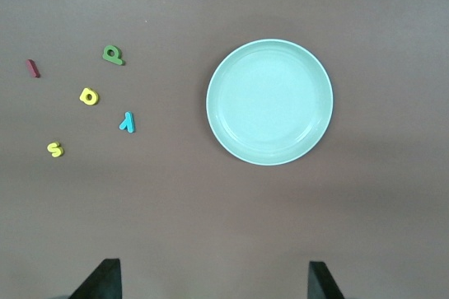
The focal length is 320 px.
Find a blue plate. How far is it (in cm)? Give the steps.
Position in the image: (270, 96)
Endpoints: (269, 39), (269, 165)
Span in the image = 165 − 39 = 126 px
Actual span ≈ 19.8 cm
Depth = focal length × actual span ÷ span in the image = 320 × 19.8 ÷ 126 = 50.3 cm
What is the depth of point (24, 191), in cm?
58.3
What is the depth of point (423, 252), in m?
0.60
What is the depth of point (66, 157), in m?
0.56
